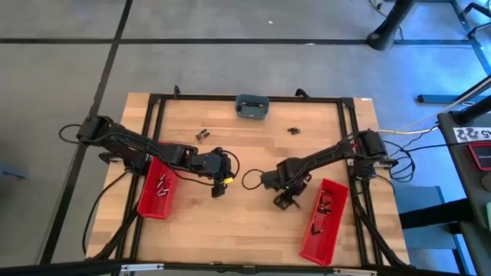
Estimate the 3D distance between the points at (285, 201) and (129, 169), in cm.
59.4
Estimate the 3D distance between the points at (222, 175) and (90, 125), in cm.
43.1
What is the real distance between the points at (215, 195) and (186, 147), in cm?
18.9
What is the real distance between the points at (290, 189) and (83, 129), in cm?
68.9
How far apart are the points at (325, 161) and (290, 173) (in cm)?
12.0
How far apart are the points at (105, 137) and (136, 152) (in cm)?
24.5
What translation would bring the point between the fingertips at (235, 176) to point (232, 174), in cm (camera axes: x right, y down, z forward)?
-0.8, -1.1, -1.5
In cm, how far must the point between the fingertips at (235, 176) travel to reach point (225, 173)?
7.4
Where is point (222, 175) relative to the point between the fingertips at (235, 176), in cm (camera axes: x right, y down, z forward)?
-4.0, -1.6, -6.9
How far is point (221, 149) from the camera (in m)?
0.896
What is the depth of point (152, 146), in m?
0.724
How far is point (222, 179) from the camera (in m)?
0.851
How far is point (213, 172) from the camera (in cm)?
82.1
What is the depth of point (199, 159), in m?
0.722
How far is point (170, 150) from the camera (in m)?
0.746
